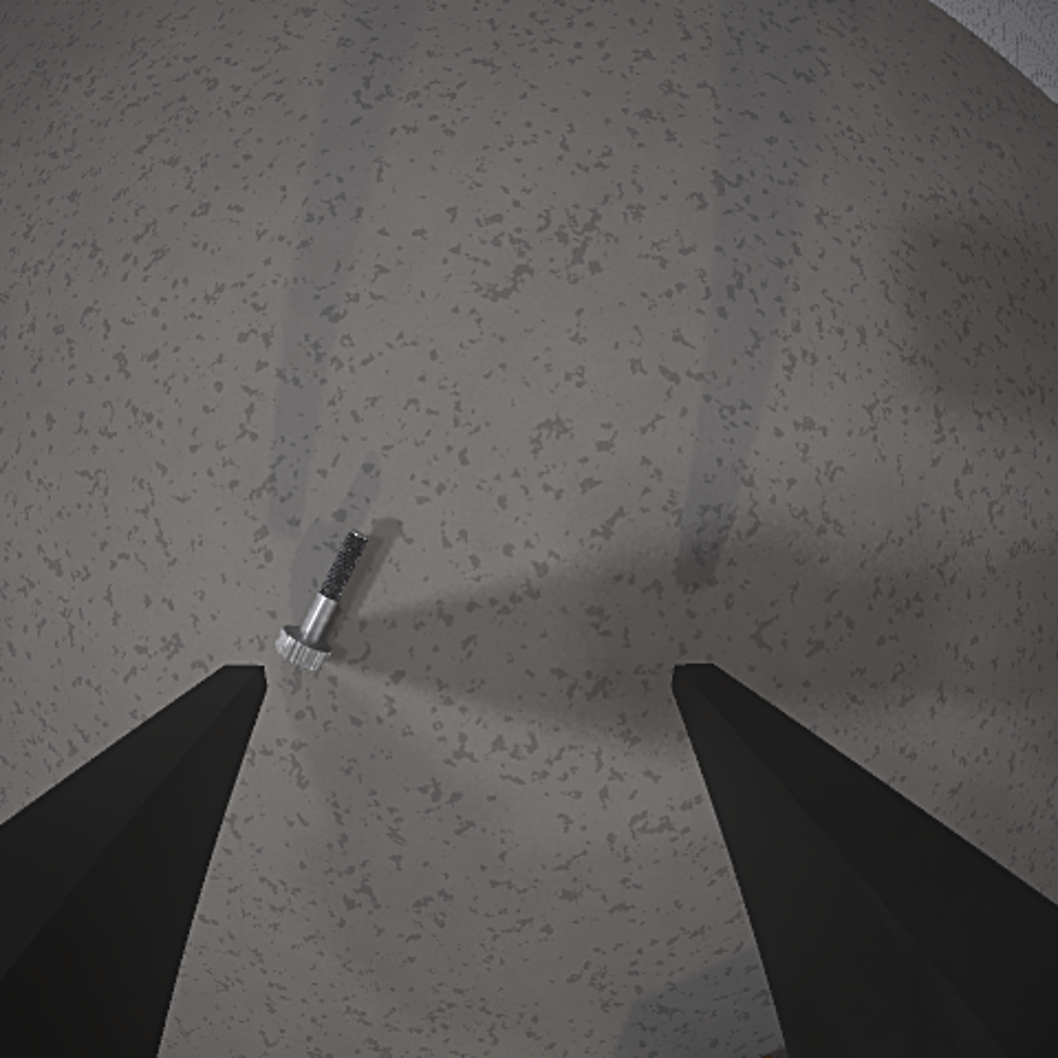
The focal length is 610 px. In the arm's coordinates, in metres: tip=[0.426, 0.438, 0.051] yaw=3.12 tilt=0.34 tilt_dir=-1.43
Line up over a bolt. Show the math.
Bolt: pixel (307, 638)
Where the gripper would land: (472, 667)
Error right in the picture ≈ -0.027 m
Error up in the picture ≈ 0.006 m
Picture right, in the arm's axes = (cos(yaw), sin(yaw)) = (cos(3.12), sin(3.12)) = (-1.000, 0.022)
Picture up, in the arm's axes = (-sin(yaw), cos(yaw)) = (-0.022, -1.000)
Move = error right × picture right + error up × picture up = -0.027 × (-1.000, 0.022) + 0.006 × (-0.022, -1.000) = (0.027, -0.007) m
Target = tip + move = (0.426, 0.438) + (0.027, -0.007) = (0.453, 0.431) m
Distance to move = √(0.027² + (-0.007)²) = 0.028 m
Already lined up (within 0.02 m)? 0.028 ≥ 0.02, so no
